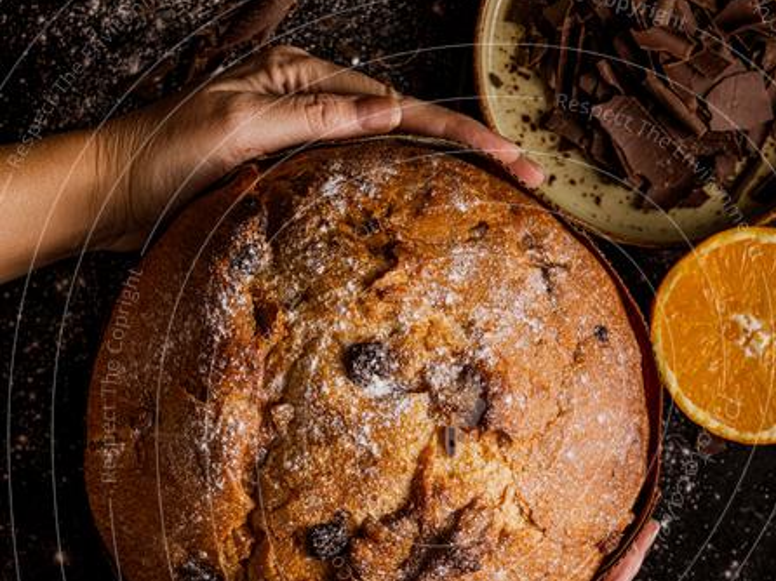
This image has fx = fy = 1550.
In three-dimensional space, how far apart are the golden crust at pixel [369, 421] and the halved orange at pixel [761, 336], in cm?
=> 18.3 cm.
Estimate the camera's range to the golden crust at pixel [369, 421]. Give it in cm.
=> 48.9 cm.
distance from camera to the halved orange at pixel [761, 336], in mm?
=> 595 mm.
